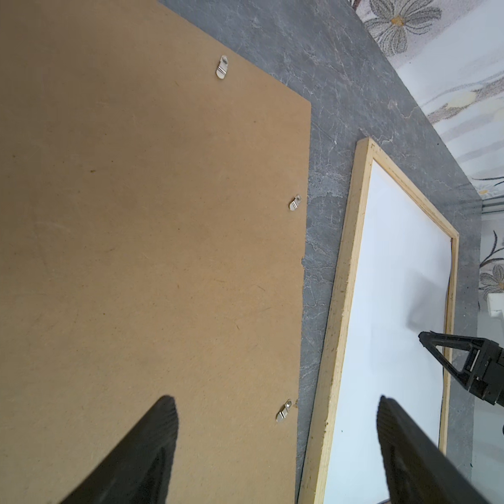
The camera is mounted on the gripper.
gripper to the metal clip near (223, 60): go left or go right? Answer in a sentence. With the gripper as reference, the metal clip near (223, 60) sits to the left.
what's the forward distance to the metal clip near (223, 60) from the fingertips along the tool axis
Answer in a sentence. Projected onto the approach axis, the distance from the fingertips to the metal clip near (223, 60) comes to 23.3 cm.
